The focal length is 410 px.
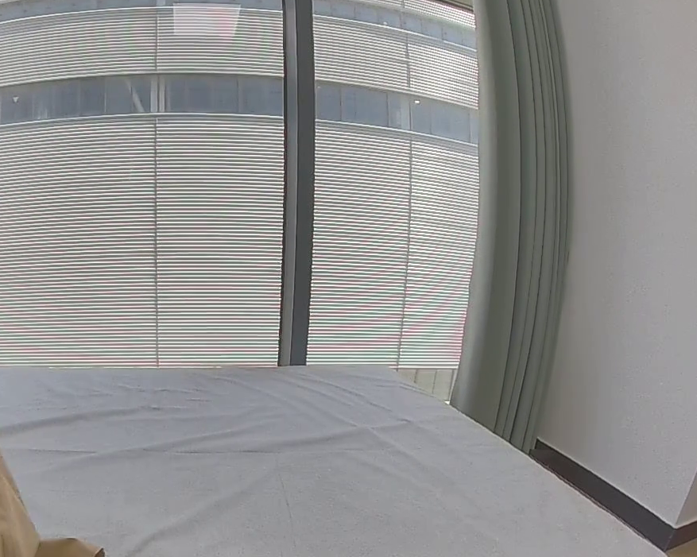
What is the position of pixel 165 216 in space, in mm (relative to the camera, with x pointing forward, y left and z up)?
(1432, 652, 250)

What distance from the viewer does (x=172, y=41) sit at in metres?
1.425

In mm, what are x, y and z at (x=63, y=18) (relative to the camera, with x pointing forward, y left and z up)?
(1255, 979, 1091)

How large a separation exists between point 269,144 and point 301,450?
1184 millimetres

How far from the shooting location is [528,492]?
0.726m

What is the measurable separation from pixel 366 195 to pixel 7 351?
1514mm

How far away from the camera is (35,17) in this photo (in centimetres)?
121.0

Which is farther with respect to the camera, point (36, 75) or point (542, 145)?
point (542, 145)

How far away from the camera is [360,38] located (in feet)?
5.334

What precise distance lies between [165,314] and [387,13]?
1529 mm

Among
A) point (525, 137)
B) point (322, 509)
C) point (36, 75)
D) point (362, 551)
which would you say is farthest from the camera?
point (525, 137)

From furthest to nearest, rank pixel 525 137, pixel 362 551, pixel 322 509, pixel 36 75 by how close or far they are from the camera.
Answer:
pixel 525 137 → pixel 36 75 → pixel 322 509 → pixel 362 551

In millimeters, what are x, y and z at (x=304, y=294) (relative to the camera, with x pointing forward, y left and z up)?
(1524, 157, -56)

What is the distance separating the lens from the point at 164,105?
141.9cm

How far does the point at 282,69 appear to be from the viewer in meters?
1.598

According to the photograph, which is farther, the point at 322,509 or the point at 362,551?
the point at 322,509

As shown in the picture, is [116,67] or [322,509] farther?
[116,67]

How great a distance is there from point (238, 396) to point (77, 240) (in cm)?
85.9

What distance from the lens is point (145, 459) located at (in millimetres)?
647

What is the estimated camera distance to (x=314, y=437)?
86.4cm

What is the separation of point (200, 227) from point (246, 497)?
3.687ft

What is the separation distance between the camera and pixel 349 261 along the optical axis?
1609 millimetres

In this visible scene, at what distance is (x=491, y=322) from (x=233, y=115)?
1.250 meters
